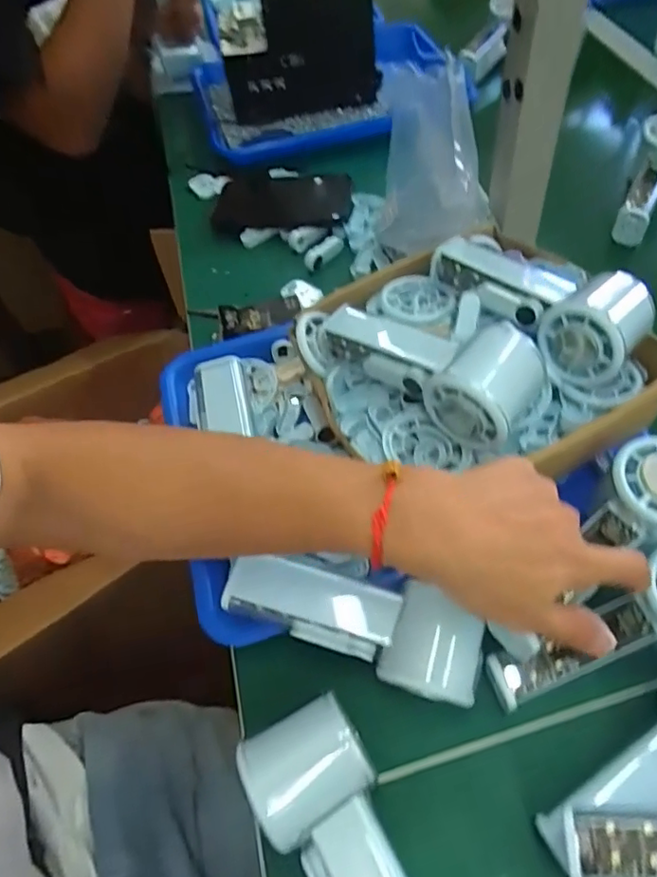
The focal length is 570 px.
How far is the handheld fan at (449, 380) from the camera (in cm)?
36.6
